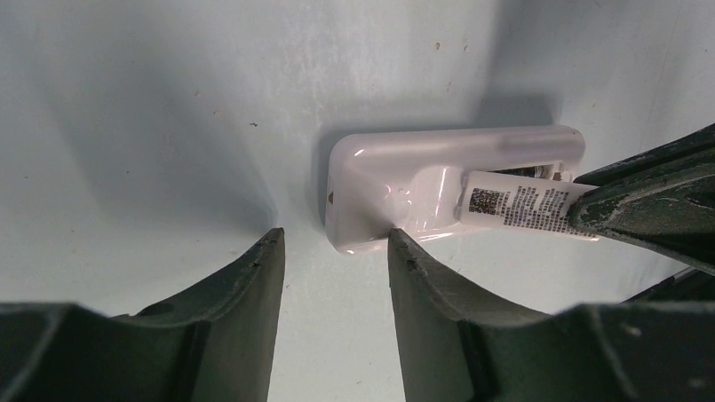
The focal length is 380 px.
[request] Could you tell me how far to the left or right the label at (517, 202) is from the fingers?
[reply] Right: 0.07 m
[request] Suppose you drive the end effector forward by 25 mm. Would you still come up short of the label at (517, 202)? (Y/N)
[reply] N
